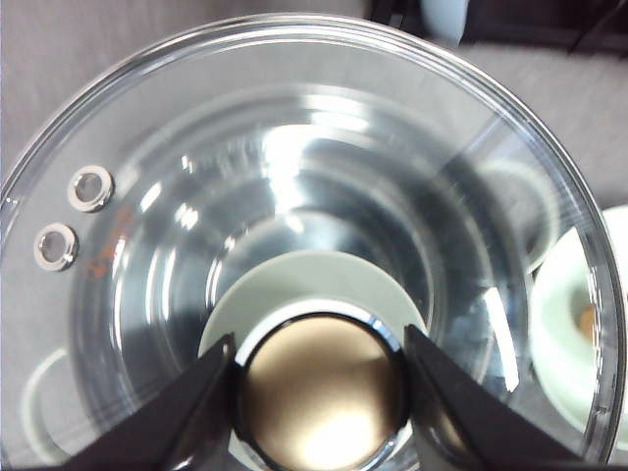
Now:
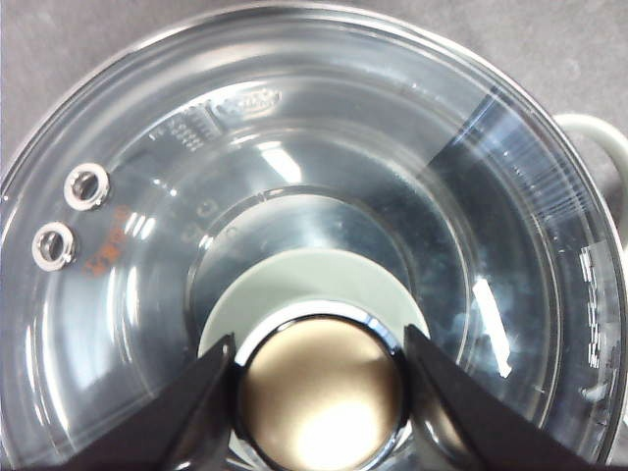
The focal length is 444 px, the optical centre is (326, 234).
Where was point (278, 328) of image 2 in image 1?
moved
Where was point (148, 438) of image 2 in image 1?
on the gripper
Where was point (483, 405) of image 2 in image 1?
on the gripper
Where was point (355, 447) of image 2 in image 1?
moved
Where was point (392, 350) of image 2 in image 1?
moved
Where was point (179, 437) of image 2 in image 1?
on the gripper
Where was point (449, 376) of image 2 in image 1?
on the gripper
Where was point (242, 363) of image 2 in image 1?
moved
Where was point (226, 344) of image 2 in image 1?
on the gripper
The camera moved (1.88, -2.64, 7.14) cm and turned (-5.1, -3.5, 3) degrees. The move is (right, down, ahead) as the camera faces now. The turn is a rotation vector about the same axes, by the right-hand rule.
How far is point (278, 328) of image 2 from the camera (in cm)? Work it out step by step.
Same point in image 1: it moved, so can't triangulate
Depth by eye ≈ 10.9 cm
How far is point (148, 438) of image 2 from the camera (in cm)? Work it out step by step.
Same point in image 1: it moves with the camera, so can't triangulate
Depth by eye ≈ 7.7 cm
